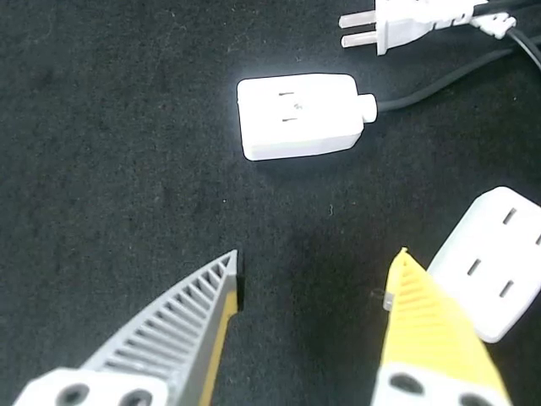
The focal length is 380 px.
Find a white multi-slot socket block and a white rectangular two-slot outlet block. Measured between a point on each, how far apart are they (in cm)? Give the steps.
White multi-slot socket block: at (494, 262), depth ≈ 13.0 cm
White rectangular two-slot outlet block: at (296, 116), depth ≈ 15.3 cm
Offset in the image plane ≈ 8.4 cm
Depth offset = 15.3 - 13.0 = 2.3 cm
Straight-line distance = √(offset in the image plane² + depth offset²) = √(8.4² + 2.3²) = 8.7 cm
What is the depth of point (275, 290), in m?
0.158
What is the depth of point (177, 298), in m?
0.104
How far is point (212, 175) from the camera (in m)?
0.175
